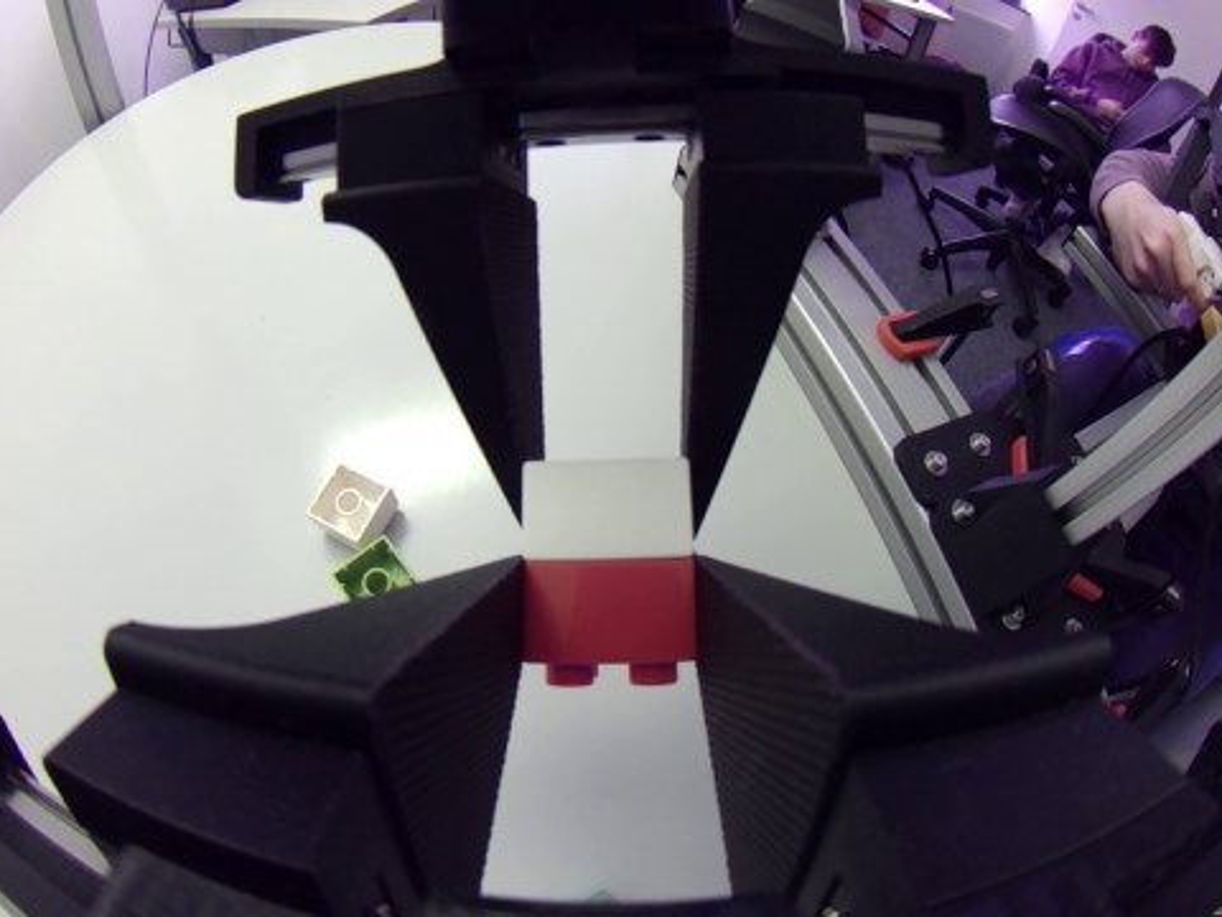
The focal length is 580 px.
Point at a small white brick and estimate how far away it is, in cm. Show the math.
Pixel: (607, 508)
Edges: (524, 511), (690, 507)
Span in pixels = sqrt((690 - 524)^2 + (511 - 507)^2) = 166 px
Physical span: about 3.2 cm
Depth = focal length * physical span / span in pixels = 580 * 3.2 / 166 = 11.2 cm
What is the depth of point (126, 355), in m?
0.30
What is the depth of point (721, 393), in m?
0.10
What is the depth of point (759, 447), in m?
0.31
